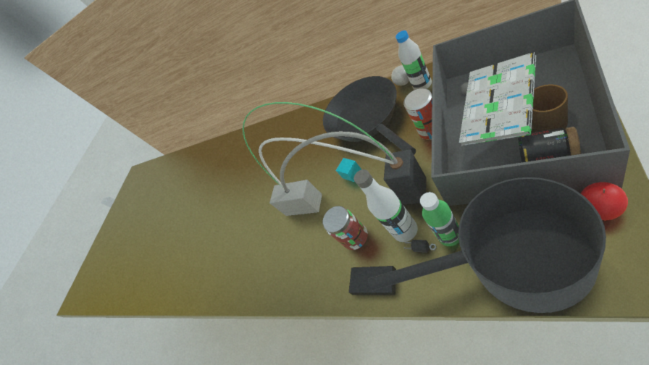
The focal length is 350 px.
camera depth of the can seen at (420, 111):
798 millimetres
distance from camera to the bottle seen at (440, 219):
629 millimetres
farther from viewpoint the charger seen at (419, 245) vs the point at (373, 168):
the point at (373, 168)
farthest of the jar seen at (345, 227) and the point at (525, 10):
the point at (525, 10)
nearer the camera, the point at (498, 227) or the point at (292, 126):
the point at (498, 227)
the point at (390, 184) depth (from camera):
749 millimetres
